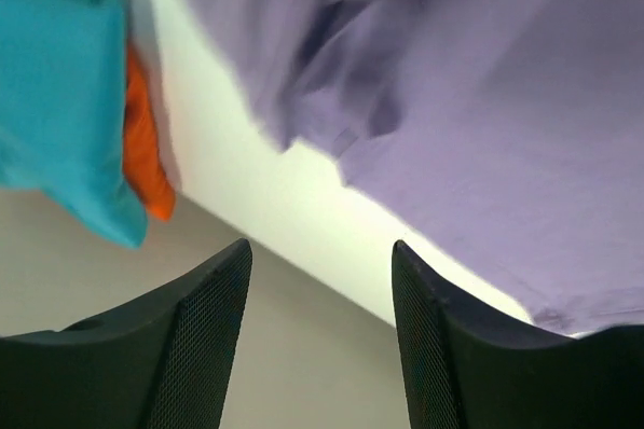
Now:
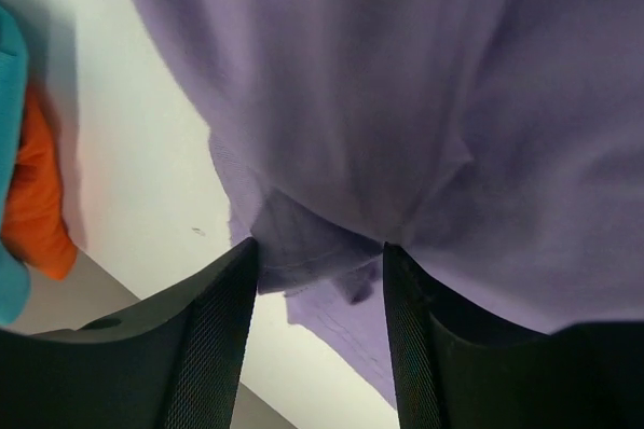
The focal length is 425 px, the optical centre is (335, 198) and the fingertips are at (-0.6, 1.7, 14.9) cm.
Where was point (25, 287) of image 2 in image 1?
[144, 217]
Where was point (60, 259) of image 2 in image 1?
[164, 199]
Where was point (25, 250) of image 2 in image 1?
[139, 186]
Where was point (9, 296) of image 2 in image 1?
[134, 221]
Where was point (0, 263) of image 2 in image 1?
[125, 190]
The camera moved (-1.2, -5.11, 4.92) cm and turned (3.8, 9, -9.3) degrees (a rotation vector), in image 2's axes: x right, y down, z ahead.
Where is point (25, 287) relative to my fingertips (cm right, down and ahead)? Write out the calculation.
Match in image 1: (144, 217)
Lens distortion: small
Without the rotation = (144, 217) rotated by (-3.8, -9, 9.3) degrees = (53, 208)
Shift in y = 208 - 287 = -79 px
Pixels from centre = 208 - 198 = 10 px
Depth = (focal length * move down - pixels from centre * move ahead) / shift = (425 * (-5.11) - 10 * 4.92) / (-79) = (-2171.75 - 49.2) / (-79) = -2220.95 / (-79) = 28.1 cm
Right of the camera: about -20.8 cm
Down from the camera: about 6.0 cm
From the fingertips = (right, down, depth) - fingertips = (-20.8, 6.0, 28.1) - (-0.6, 1.7, 14.9) = (-20.2, 4.3, 13.2) cm
Is that point where the fingertips would close? no
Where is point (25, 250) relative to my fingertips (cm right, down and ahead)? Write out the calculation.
Match in image 1: (139, 186)
Lens distortion: small
Without the rotation = (139, 186) rotated by (-3.8, -9, 9.3) degrees = (55, 174)
Shift in y = 174 - 250 = -76 px
Pixels from centre = 174 - 198 = -24 px
Depth = (focal length * move down - pixels from centre * move ahead) / shift = (425 * (-5.11) - (-24) * 4.92) / (-76) = (-2171.75 - (-118.08)) / (-76) = -2053.67 / (-76) = 27.0 cm
Right of the camera: about -20.0 cm
Down from the camera: about 3.4 cm
From the fingertips = (right, down, depth) - fingertips = (-20.0, 3.4, 27.0) - (-0.6, 1.7, 14.9) = (-19.4, 1.7, 12.1) cm
Is that point where the fingertips would close? no
